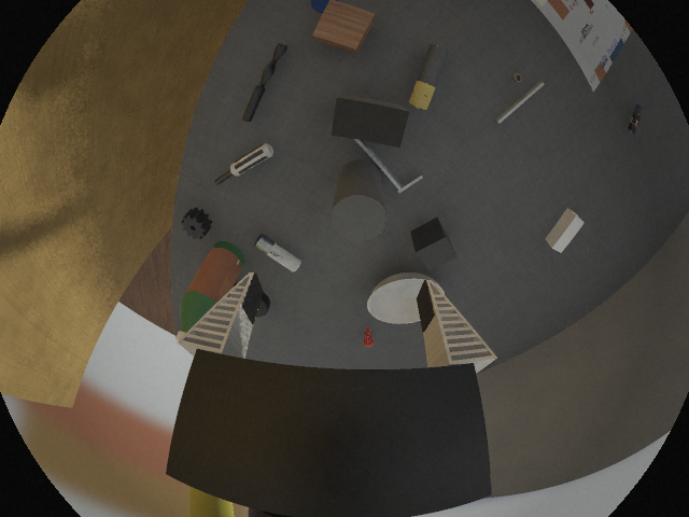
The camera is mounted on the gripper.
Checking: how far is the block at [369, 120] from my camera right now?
15.5 cm
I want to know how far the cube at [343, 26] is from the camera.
11.0 cm
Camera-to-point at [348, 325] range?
47.0 cm
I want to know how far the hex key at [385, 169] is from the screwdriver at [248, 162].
14.8 cm
